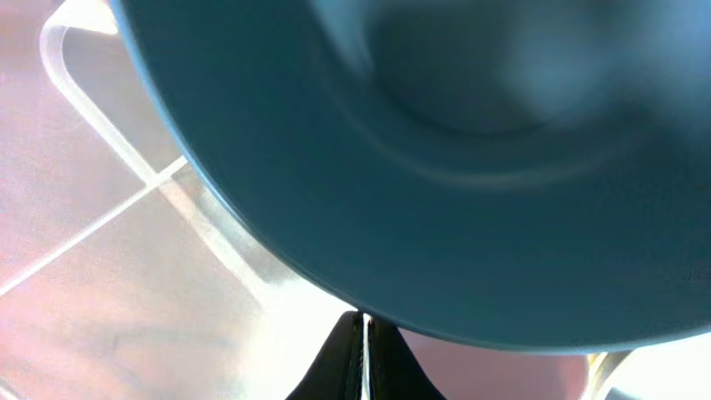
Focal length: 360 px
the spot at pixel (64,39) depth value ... 0.156 m.
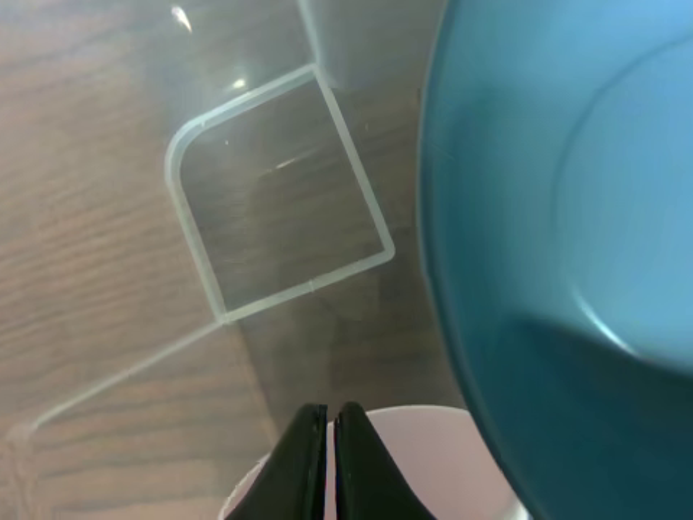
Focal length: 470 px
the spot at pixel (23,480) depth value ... 0.190 m.
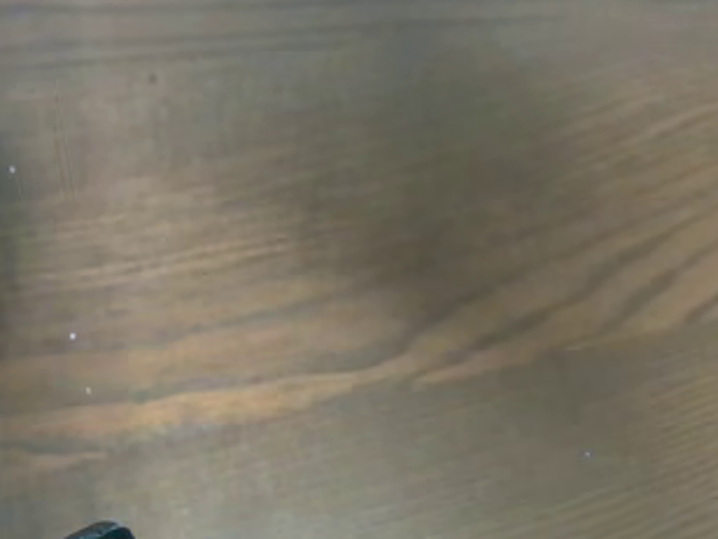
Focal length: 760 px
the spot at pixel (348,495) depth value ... 0.341 m.
